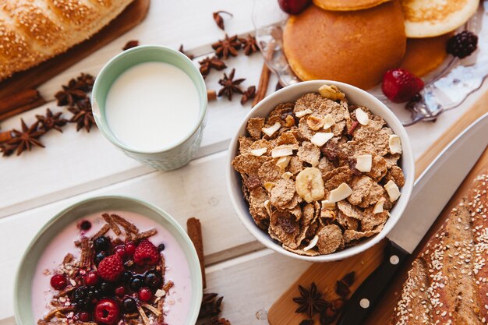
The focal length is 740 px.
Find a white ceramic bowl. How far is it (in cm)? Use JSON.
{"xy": [352, 99], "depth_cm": 56.9}
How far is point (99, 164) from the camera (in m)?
0.654
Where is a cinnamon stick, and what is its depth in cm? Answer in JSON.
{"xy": [197, 242], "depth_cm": 63.0}
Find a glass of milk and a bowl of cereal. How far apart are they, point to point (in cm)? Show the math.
Glass of milk: pixel (151, 106), depth ≈ 59.2 cm
Bowl of cereal: pixel (320, 171), depth ≈ 55.2 cm
Offset in the image plane ≈ 14.1 cm
Depth offset = 59.2 - 55.2 = 4.0 cm
Total distance = √(offset in the image plane² + depth offset²) = √(14.1² + 4.0²) = 14.7 cm
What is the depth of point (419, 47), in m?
0.635
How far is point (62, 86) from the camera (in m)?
0.664
